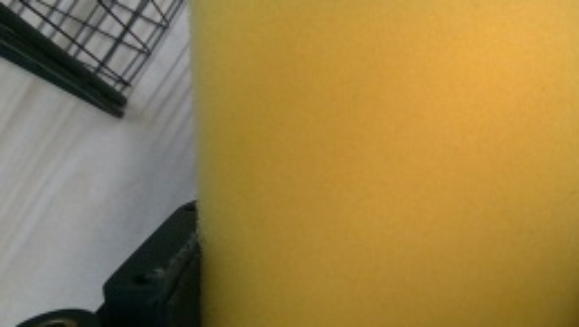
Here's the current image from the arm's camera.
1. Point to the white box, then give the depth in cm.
I don't see the white box anywhere in the frame.
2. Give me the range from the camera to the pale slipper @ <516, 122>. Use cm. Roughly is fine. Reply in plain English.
I can't tell, because I don't see any pale slipper.
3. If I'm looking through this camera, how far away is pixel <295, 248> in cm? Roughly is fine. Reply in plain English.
In camera coordinates, pixel <295, 248> has a depth of 7 centimetres.
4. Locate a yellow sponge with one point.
<413, 181>
